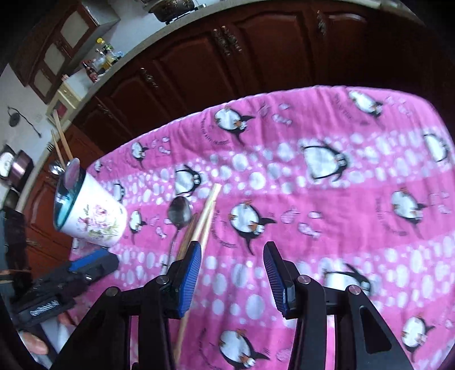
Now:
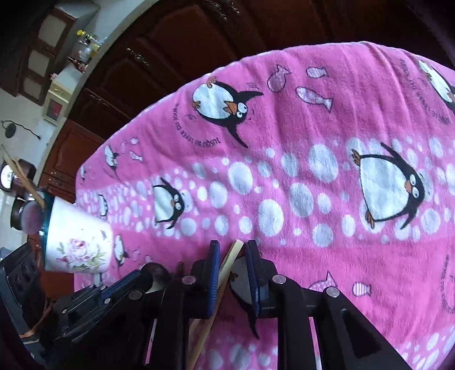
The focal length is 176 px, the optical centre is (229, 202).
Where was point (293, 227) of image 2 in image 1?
[270, 185]
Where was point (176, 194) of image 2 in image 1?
[196, 174]
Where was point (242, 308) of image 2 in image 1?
[240, 236]
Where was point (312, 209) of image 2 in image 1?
[280, 175]
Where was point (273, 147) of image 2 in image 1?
[259, 145]
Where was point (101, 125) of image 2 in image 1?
[102, 136]
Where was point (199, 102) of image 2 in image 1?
[219, 119]
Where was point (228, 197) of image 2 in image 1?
[232, 173]
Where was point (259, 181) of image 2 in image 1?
[250, 163]
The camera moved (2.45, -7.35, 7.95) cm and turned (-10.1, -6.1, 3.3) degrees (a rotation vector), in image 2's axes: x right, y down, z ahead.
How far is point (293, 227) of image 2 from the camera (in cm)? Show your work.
In image 1: (270, 185)
Lens distortion: small
Without the rotation = (270, 185) rotated by (10.1, 6.1, -3.3) degrees = (290, 149)
Shift in y = 149 − 227 = -78 px
Pixels from centre = 149 − 202 = -53 px
Depth = (focal length × move down − pixels from centre × move ahead) ÷ shift = (176 × (-7.35) − (-53) × 7.95) ÷ (-78) = (-1293.6 − (-421.35)) ÷ (-78) = -872.25 ÷ (-78) = 11.2 cm
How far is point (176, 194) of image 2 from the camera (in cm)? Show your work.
In image 1: (196, 174)
Lens distortion: small
Without the rotation = (196, 174) rotated by (10.1, 6.1, -3.3) degrees = (212, 143)
Shift in y = 143 − 194 = -51 px
Pixels from centre = 143 − 202 = -59 px
Depth = (focal length × move down − pixels from centre × move ahead) ÷ shift = (176 × (-7.35) − (-59) × 7.95) ÷ (-51) = (-1293.6 − (-469.05)) ÷ (-51) = -824.55 ÷ (-51) = 16.2 cm
